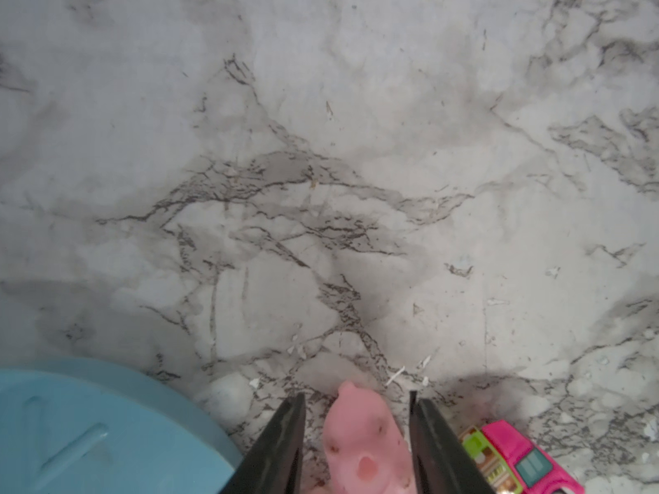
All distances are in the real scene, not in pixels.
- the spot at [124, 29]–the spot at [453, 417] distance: 8.3 inches
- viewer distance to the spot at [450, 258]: 4.9 inches
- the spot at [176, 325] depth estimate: 4.7 inches
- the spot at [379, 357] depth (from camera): 4.8 inches
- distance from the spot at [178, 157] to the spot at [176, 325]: 2.6 inches
